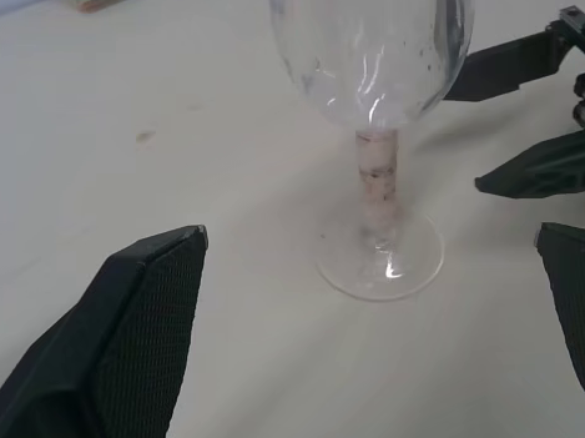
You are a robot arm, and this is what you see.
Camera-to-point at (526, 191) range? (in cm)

20.0

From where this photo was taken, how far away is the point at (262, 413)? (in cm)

20.5

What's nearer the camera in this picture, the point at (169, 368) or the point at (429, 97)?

point at (169, 368)

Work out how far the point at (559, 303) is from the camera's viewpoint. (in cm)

9.2

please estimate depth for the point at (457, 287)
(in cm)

23.0

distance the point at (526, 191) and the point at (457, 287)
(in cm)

5.7

